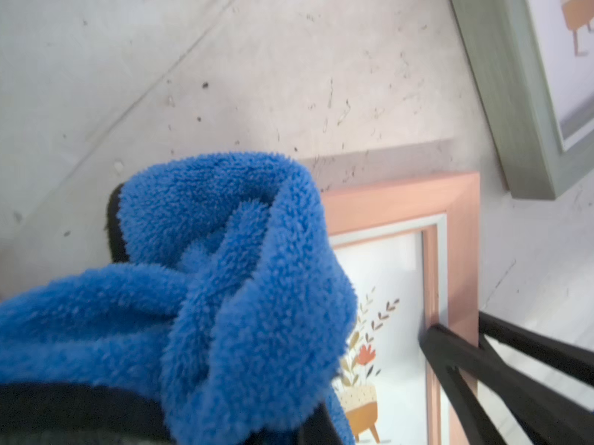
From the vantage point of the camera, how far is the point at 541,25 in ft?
0.425

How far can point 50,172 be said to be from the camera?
0.087 meters

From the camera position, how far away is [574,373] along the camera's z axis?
114 millimetres

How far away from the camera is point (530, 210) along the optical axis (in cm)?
15.8

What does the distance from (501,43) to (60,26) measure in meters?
0.182

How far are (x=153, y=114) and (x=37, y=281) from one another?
0.077 meters

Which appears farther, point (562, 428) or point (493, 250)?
point (493, 250)

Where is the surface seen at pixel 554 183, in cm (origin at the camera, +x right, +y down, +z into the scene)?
(13.1, -1.9, 13.5)

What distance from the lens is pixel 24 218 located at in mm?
87

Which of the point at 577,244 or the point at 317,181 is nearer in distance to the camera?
the point at 317,181

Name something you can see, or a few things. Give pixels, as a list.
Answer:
- cloth (201, 288)

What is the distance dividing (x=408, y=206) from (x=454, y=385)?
87mm

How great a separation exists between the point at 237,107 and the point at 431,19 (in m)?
0.099

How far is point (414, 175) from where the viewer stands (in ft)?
0.426

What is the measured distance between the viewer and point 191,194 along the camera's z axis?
0.080m

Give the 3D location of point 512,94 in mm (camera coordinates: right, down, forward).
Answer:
(104, -58, 126)

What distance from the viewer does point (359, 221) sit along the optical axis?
112 millimetres

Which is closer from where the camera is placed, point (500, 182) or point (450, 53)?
point (450, 53)
